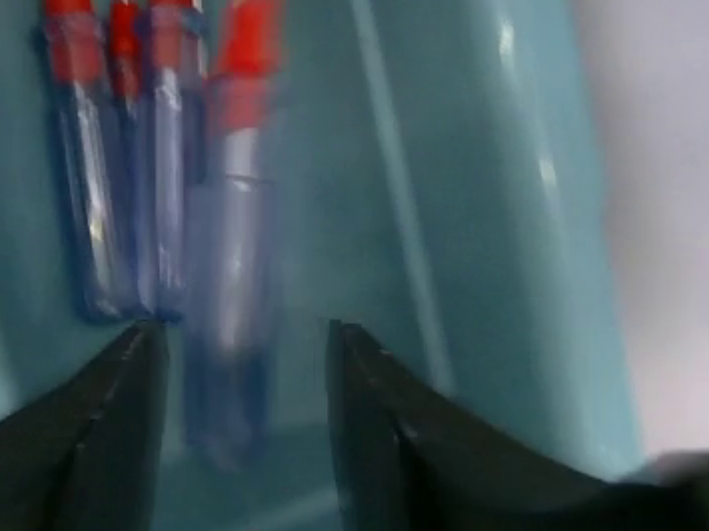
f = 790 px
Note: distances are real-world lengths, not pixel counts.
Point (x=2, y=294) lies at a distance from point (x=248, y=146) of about 7 centimeters.
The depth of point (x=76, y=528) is 9 centimeters.
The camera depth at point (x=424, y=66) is 19 centimeters.
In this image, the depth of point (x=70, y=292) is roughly 19 centimeters.
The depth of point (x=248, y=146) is 20 centimeters.
